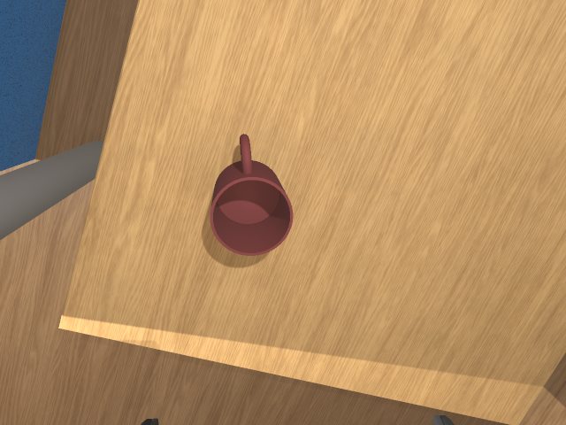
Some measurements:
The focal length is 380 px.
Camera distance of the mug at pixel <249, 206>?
Approx. 18.6in.
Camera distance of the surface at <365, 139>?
Approx. 18.5in.
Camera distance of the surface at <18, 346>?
Approx. 48.9in.
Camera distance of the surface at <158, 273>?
Approx. 19.2in.
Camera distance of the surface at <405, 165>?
Approx. 19.2in.
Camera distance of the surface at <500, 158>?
Approx. 19.7in.
